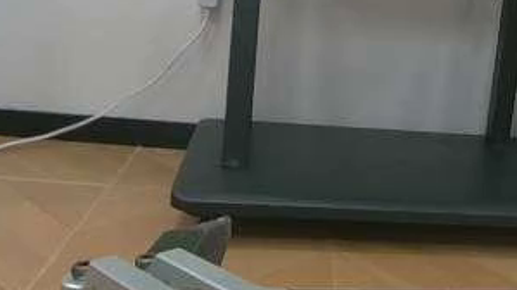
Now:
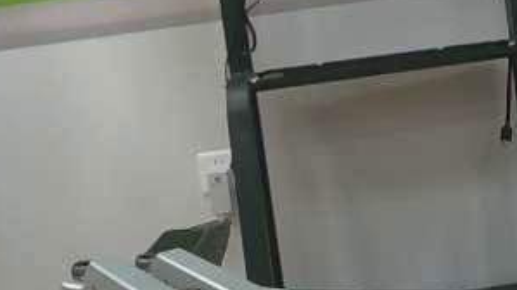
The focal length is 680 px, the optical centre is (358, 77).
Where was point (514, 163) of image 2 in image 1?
[490, 23]
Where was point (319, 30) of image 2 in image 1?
out of view
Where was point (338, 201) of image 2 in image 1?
[319, 22]
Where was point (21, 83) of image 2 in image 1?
out of view
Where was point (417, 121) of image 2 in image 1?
out of view
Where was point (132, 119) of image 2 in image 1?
out of view
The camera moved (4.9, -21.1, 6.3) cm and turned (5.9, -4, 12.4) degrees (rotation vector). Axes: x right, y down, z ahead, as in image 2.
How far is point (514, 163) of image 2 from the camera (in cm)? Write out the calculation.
Match in image 1: (490, 23)
Lens distortion: small
Without the rotation = (490, 23) rotated by (-5.9, 4, -12.4) degrees = (532, 60)
Disparity in y = 60 - 163 = -103 px
Pixels from centre = 60 - 77 = -17 px
Depth = (focal length * move down - pixels from centre * move ahead) / disparity = (680 * (-21.1) - (-17) * 6.3) / (-103) = (-14348 - (-107.1)) / (-103) = -14240.9 / (-103) = 138.3 cm
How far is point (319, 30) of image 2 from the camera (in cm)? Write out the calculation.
Match in image 1: out of view, so can't triangulate
Depth ≈ 133.8 cm
